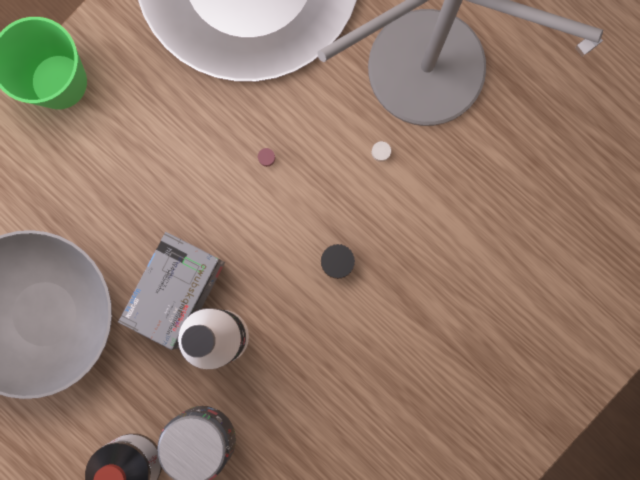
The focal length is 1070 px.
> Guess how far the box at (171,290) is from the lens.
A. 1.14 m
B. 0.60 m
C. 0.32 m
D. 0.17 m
A
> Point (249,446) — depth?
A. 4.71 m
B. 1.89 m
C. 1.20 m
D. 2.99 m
C
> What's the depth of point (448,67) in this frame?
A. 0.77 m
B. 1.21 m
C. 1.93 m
B
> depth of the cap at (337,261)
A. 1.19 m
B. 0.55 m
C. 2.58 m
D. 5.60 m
A
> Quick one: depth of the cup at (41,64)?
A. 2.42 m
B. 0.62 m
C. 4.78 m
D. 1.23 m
D
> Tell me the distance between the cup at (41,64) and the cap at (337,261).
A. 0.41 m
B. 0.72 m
A
